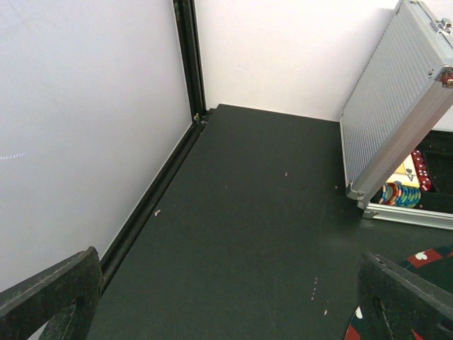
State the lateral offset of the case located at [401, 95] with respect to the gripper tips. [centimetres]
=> right 19.4 cm
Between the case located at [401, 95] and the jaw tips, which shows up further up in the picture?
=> the case located at [401, 95]
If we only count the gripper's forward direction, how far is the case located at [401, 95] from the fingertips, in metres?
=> 0.251 m
